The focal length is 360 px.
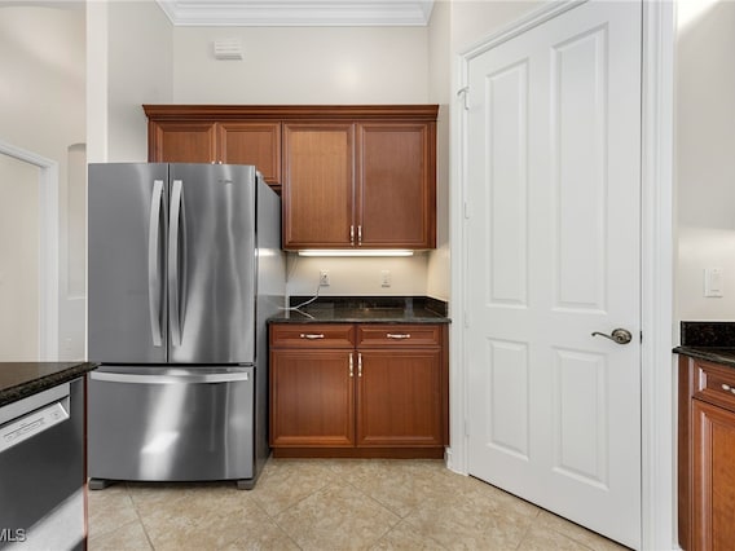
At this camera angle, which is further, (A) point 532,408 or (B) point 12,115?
(B) point 12,115

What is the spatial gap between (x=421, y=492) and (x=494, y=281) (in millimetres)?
1268

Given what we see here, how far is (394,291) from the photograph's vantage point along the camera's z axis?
3.05 m

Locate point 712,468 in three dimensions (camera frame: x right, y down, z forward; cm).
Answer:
(133, 75, 144)

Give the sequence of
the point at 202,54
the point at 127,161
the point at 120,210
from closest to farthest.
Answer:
the point at 120,210 < the point at 127,161 < the point at 202,54

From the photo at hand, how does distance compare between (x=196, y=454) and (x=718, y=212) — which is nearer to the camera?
(x=718, y=212)

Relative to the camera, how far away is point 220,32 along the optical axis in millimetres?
2950

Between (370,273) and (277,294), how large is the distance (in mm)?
838

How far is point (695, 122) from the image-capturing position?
157cm

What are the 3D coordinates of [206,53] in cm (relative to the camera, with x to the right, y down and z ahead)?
(-137, -188, 296)

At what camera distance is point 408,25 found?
118 inches

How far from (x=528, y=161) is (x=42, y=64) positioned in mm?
4004

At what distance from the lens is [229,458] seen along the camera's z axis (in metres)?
1.97

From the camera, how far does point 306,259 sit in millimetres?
3005

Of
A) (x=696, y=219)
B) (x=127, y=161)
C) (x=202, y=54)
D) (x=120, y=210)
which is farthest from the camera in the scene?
(x=202, y=54)

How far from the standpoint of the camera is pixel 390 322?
230cm

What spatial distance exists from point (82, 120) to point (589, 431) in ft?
15.5

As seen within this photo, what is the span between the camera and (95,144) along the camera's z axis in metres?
2.10

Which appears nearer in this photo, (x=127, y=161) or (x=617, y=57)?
(x=617, y=57)

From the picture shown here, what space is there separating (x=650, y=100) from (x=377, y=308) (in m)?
2.08

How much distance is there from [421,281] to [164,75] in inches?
106

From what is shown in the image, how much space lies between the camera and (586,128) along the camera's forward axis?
1.77m

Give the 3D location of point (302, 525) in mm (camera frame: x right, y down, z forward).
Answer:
(-328, 1241, 1748)
